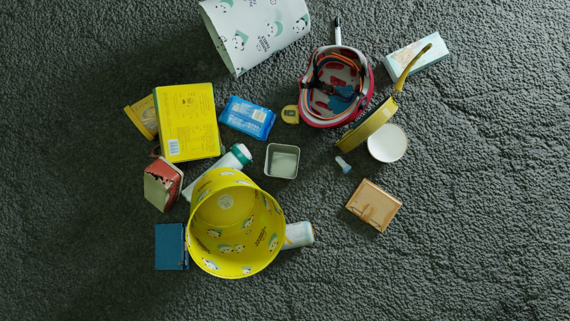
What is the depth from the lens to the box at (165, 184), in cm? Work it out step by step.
Edges: (144, 169), (179, 198)
Real span parallel to the image plane ~ 12.3 cm
Span in pixels = sqrt((179 - 144)**2 + (198 - 169)**2) = 45 px
Focal length ~ 410 px
Distance = focal length * real span / span in pixels = 410 * 12.3 / 45 = 112.1 cm
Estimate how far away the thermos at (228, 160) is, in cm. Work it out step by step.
Edges: (185, 198), (247, 149)
Real span parallel to the image plane ~ 23.0 cm
Span in pixels = sqrt((247 - 185)**2 + (198 - 149)**2) = 79 px
Distance = focal length * real span / span in pixels = 410 * 23.0 / 79 = 119.4 cm
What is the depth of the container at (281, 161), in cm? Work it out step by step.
Edges: (284, 144), (280, 178)
Real span parallel to the image plane ~ 9.6 cm
Span in pixels = sqrt((284 - 280)**2 + (178 - 144)**2) = 34 px
Distance = focal length * real span / span in pixels = 410 * 9.6 / 34 = 115.8 cm
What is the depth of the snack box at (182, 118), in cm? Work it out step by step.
Edges: (180, 84), (192, 160)
Real span parallel to the image plane ~ 21.4 cm
Span in pixels = sqrt((192 - 180)**2 + (160 - 84)**2) = 77 px
Distance = focal length * real span / span in pixels = 410 * 21.4 / 77 = 113.9 cm
